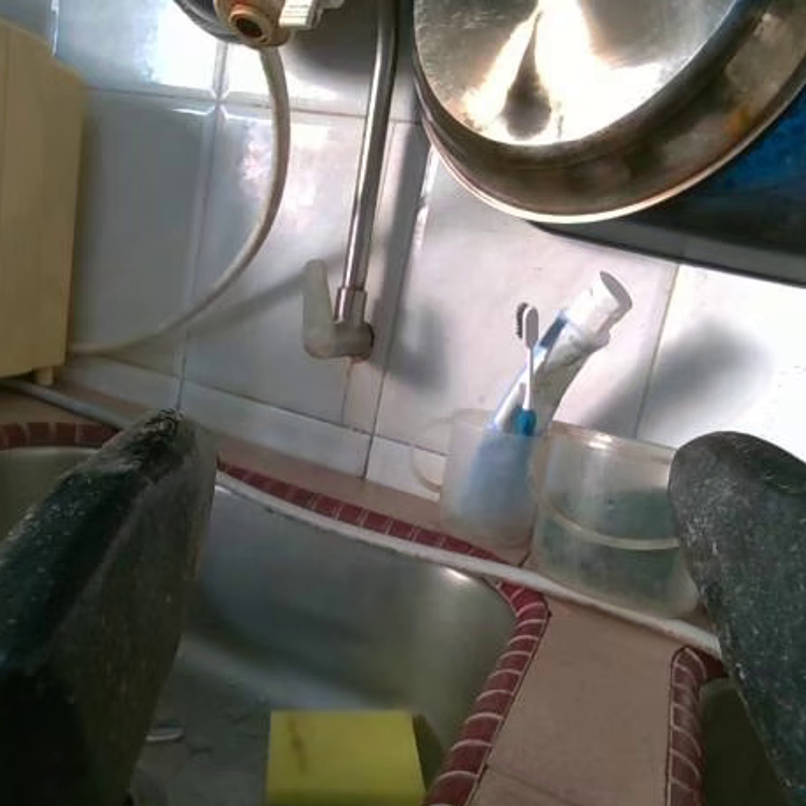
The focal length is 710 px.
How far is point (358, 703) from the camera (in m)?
0.49
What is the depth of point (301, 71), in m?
0.56
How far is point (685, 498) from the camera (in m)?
0.10
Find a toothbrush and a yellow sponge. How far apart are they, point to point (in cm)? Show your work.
Toothbrush: at (527, 315), depth: about 41.0 cm
Yellow sponge: at (335, 764), depth: about 43.3 cm
Gap across the image: about 29.5 cm
Depth gap = 43.3 - 41.0 = 2.3 cm
Distance = sqrt(gap across the image^2 + depth gap^2) = sqrt(29.5^2 + 2.3^2) = 29.6 cm
